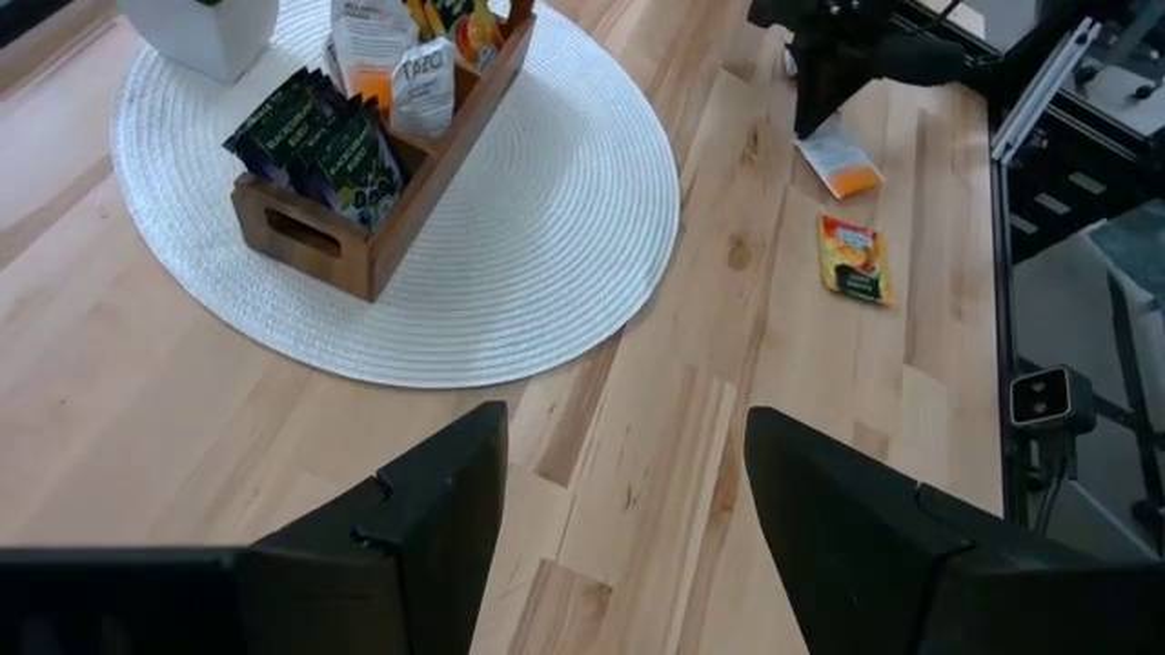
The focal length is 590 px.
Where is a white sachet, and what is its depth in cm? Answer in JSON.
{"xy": [423, 75], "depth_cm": 34.7}
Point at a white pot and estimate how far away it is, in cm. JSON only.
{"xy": [208, 37], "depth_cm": 33.9}
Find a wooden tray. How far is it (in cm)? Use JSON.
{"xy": [350, 255], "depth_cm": 31.6}
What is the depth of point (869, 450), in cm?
42.2
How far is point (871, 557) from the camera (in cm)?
7.0
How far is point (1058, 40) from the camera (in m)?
0.650
